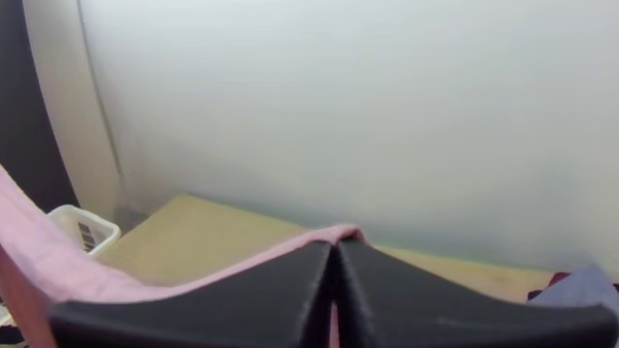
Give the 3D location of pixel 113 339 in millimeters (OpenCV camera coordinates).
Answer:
(-23, 19, 40)

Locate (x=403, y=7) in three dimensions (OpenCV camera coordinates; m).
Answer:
(0.167, -0.296, 0.667)

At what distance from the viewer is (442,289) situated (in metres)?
0.061

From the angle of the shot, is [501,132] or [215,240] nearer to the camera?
[501,132]

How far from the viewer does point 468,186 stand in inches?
30.11

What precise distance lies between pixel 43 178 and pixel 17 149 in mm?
202

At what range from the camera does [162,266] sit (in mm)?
893

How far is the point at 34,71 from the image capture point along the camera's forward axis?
1.515m

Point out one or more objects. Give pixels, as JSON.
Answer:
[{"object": "cloth", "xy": [53, 268]}]

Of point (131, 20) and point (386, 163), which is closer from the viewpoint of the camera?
point (386, 163)

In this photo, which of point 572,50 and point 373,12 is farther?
point 373,12

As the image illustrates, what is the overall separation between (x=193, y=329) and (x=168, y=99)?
113.2 cm

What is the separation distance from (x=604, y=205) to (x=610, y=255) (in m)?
0.127

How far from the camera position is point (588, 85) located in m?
0.561

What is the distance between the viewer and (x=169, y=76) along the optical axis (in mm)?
1042

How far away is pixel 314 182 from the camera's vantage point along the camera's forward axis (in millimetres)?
949

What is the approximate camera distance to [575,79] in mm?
569

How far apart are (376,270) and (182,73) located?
3.415 feet
